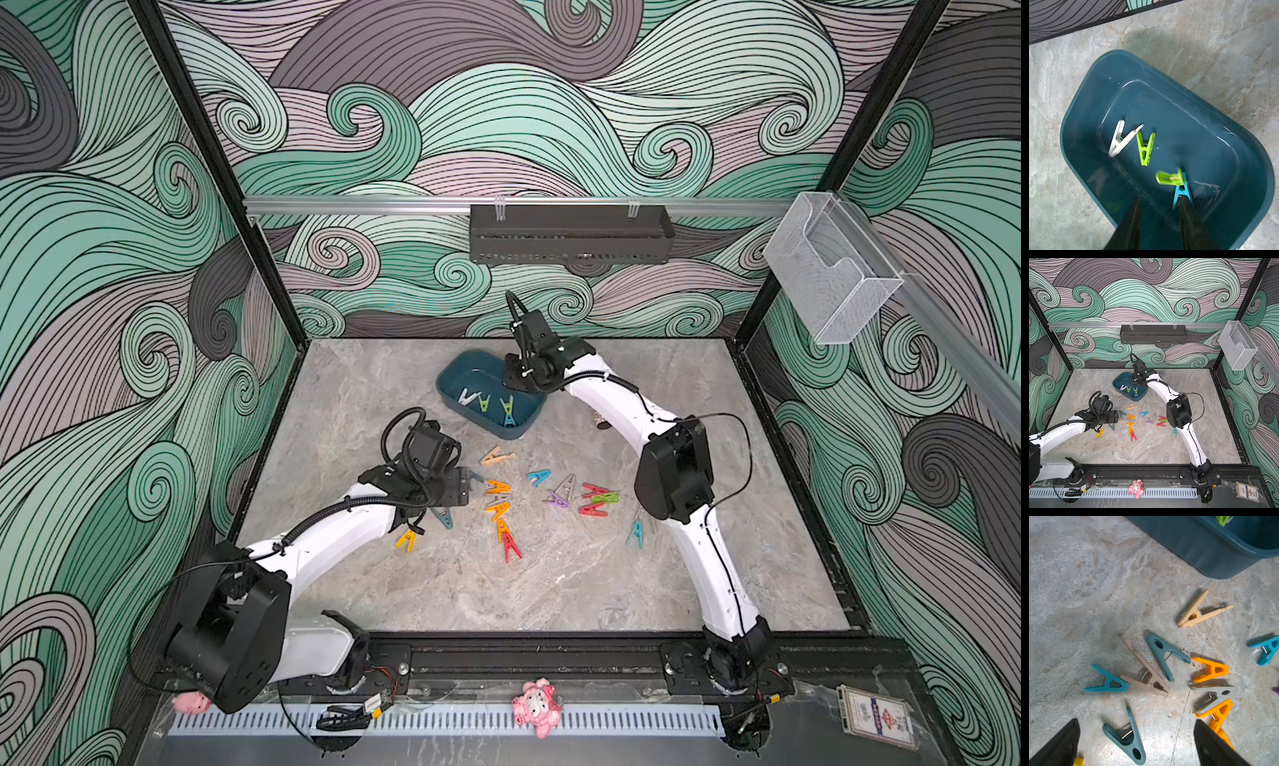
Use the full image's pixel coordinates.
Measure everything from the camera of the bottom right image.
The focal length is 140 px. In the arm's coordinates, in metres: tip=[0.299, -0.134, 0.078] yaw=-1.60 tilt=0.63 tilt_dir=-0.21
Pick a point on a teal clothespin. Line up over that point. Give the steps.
Teal clothespin: pixel (1125, 740)
Going straight down, the gripper lands at: (1129, 698)
Gap right in the picture ≈ -0.004 m
Gap up in the picture ≈ -0.040 m
Picture right, in the arm's axes = (cos(yaw), sin(yaw)) = (cos(-1.60), sin(-1.60)) = (-0.029, -1.000)
Picture up, in the arm's axes = (-sin(yaw), cos(yaw)) = (1.000, -0.029)
Move = gap right × picture right + gap up × picture up = -0.004 × (-0.029, -1.000) + (-0.040) × (1.000, -0.029) = (-0.040, 0.005) m
New position = tip + move = (0.299, -0.134) + (-0.040, 0.005) = (0.259, -0.129) m
Length of the move = √((-0.040)² + 0.005²) = 0.040 m
Lined up before the move (within 0.02 m)? 0.040 ≥ 0.02, so no
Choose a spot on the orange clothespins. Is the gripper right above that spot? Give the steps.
Orange clothespins: pixel (1222, 710)
Going straight down, the gripper lands at: (1129, 698)
Gap right in the picture ≈ 0.114 m
Gap up in the picture ≈ -0.017 m
Picture right, in the arm's axes = (cos(yaw), sin(yaw)) = (cos(-1.60), sin(-1.60)) = (-0.029, -1.000)
Picture up, in the arm's axes = (-sin(yaw), cos(yaw)) = (1.000, -0.029)
Move = gap right × picture right + gap up × picture up = 0.114 × (-0.029, -1.000) + (-0.017) × (1.000, -0.029) = (-0.020, -0.114) m
New position = tip + move = (0.299, -0.134) + (-0.020, -0.114) = (0.279, -0.248) m
Length of the move = √((-0.020)² + (-0.114)²) = 0.116 m
Lined up (within 0.02 m)? 0.116 ≥ 0.02, so no
